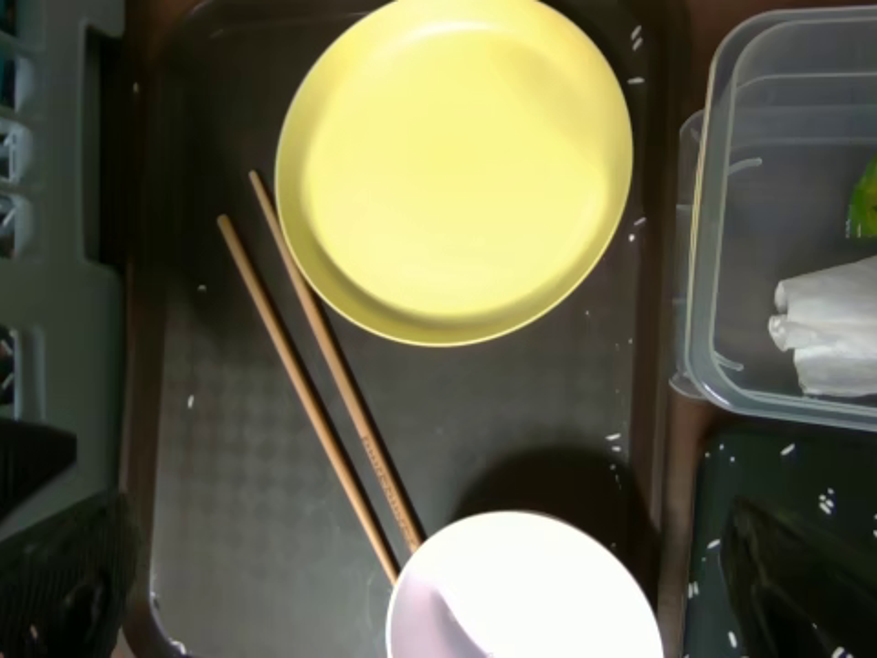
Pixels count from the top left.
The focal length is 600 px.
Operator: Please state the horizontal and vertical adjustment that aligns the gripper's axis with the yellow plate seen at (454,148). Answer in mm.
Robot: right: 15 mm, then up: 26 mm
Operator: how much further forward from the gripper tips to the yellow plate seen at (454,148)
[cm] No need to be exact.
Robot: 26 cm
